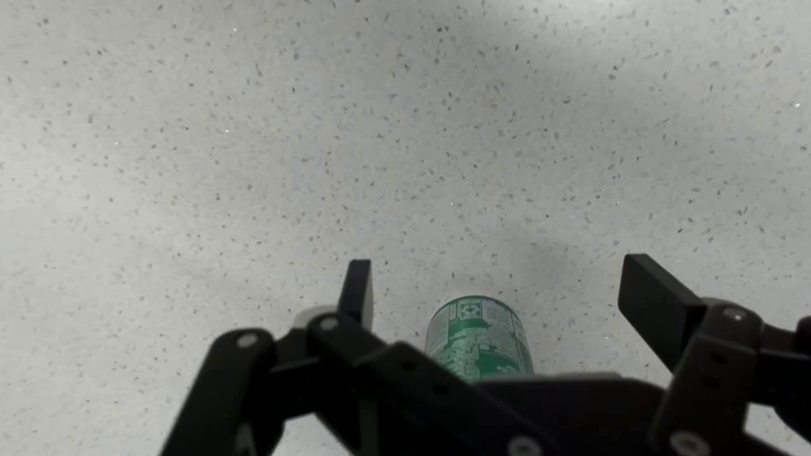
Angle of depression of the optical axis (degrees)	71
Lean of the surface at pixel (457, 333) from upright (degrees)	1
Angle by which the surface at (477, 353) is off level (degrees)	87
